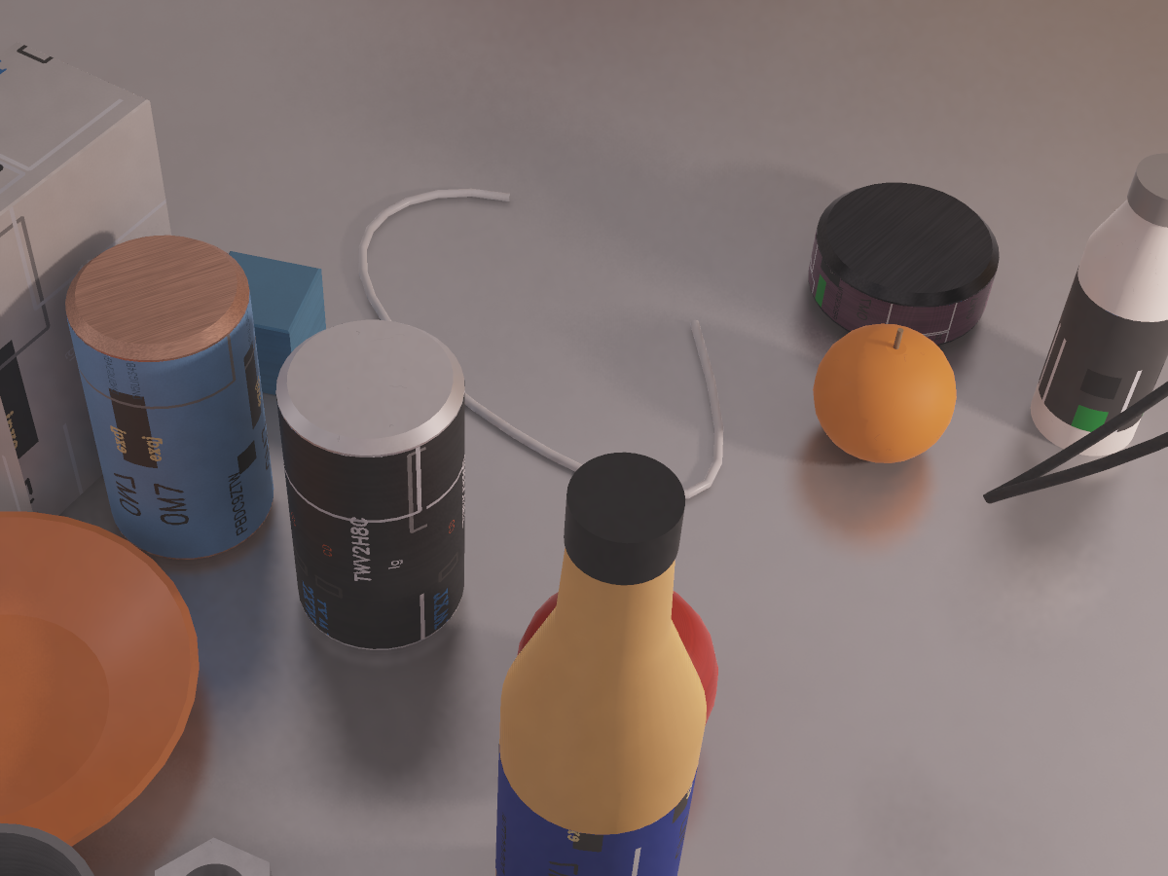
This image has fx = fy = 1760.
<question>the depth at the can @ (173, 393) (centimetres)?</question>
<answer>63.7</answer>
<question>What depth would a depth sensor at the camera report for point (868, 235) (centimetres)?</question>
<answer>81.4</answer>
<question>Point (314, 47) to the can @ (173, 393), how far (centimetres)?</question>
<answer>36.7</answer>
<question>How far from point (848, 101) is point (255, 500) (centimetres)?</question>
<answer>41.3</answer>
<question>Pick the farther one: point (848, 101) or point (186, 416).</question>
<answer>point (848, 101)</answer>
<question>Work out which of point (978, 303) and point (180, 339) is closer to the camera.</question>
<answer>point (180, 339)</answer>
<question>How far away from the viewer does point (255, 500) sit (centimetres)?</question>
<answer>70.7</answer>
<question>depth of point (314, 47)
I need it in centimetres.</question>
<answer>94.8</answer>
